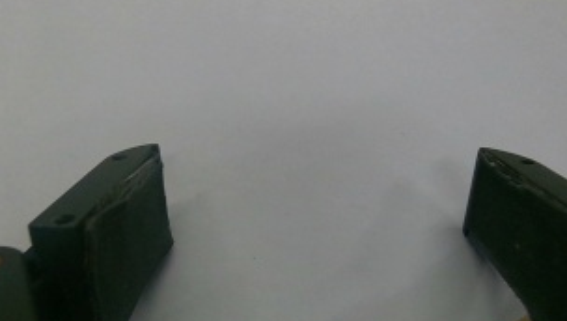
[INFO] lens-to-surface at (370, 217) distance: 10.7 cm
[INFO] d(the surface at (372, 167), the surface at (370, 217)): 1.7 cm
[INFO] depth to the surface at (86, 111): 12.9 cm
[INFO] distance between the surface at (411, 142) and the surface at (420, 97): 2.0 cm
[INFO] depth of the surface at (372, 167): 11.7 cm
